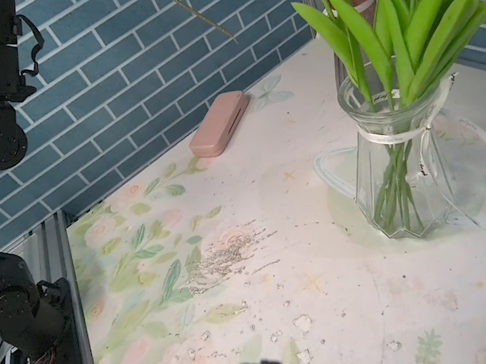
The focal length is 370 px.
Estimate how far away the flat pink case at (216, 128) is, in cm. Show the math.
Real span ≈ 15.9 cm
Opposite edges: (200, 157), (238, 91)
Span in the image = √((238 − 200)² + (157 − 91)²) = 76 px
Depth = focal length × real span ÷ span in the image = 370 × 15.9 ÷ 76 = 77.4 cm
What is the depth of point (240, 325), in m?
0.455
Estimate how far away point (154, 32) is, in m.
0.730
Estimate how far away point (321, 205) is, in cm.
53.0
